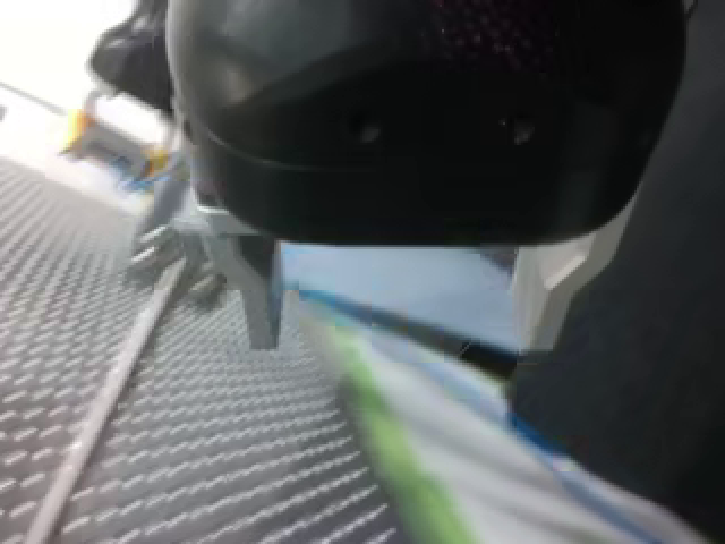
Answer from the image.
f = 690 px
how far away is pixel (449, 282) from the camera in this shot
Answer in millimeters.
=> roughly 1173 mm
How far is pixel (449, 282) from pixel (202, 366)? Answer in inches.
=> roughly 29.7 in
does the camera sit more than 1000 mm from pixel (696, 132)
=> no
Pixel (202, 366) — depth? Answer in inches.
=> roughly 18.3 in
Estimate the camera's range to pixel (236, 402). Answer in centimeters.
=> roughly 43.3 cm
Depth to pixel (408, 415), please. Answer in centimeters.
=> roughly 59.0 cm
